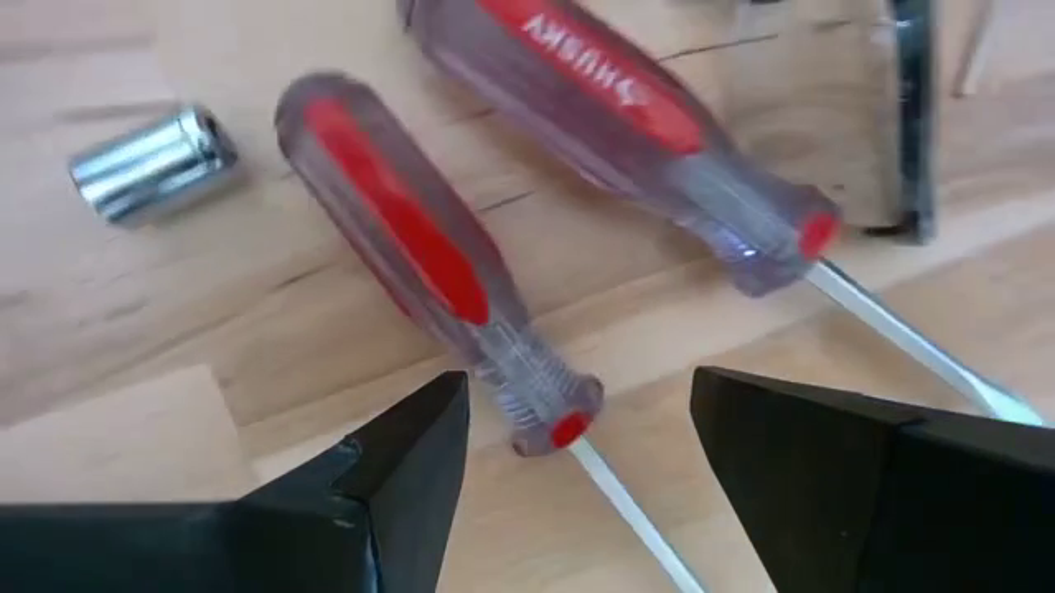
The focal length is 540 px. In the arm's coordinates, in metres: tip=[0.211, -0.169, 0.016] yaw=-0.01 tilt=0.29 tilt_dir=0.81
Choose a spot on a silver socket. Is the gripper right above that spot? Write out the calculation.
Silver socket: at (152, 160)
Spot straight below the gripper: (567, 380)
Gap right in the image ≈ -0.082 m
Gap up in the image ≈ 0.047 m
Image right, in the arm's axes = (cos(yaw), sin(yaw)) = (cos(-0.01), sin(-0.01)) = (1.000, -0.010)
Image up, in the arm's axes = (-sin(yaw), cos(yaw)) = (0.010, 1.000)
Move = gap right × image right + gap up × image up = -0.082 × (1.000, -0.010) + 0.047 × (0.010, 1.000) = (-0.082, 0.048) m
Goal = tip + move = (0.211, -0.169) + (-0.082, 0.048) = (0.129, -0.121) m
Length of the move = √((-0.082)² + 0.048²) = 0.095 m
Lined up (within 0.02 m)? 0.095 ≥ 0.02, so no
